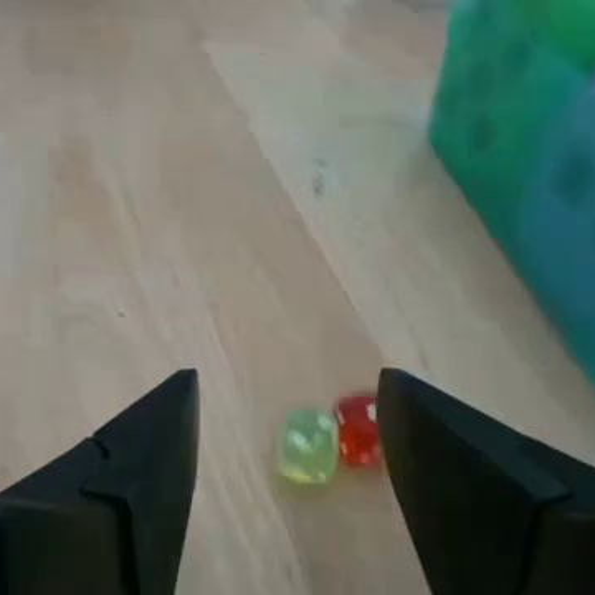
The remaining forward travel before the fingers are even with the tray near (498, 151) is 12.0 centimeters.
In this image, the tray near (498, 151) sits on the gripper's right.
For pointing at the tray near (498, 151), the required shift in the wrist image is up.
